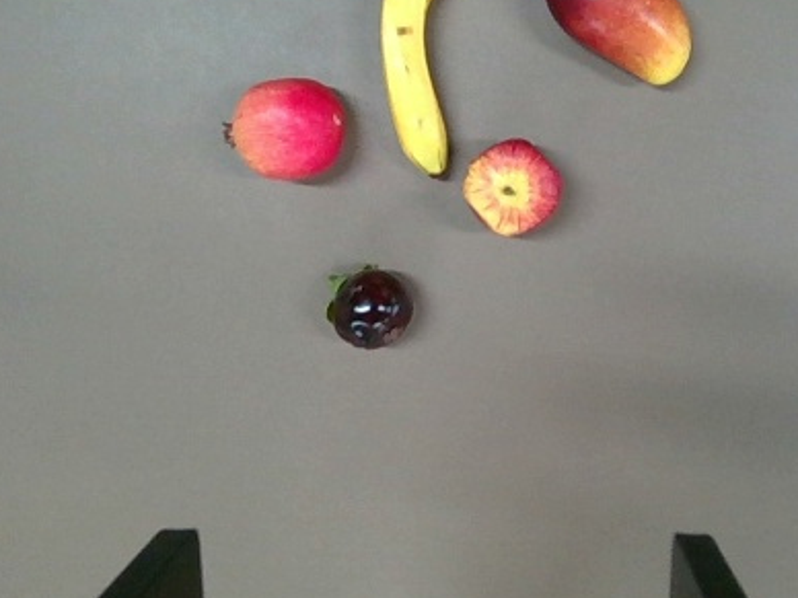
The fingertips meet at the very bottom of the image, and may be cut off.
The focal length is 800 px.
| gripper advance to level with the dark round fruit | 0.426 m |
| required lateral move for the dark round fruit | left |
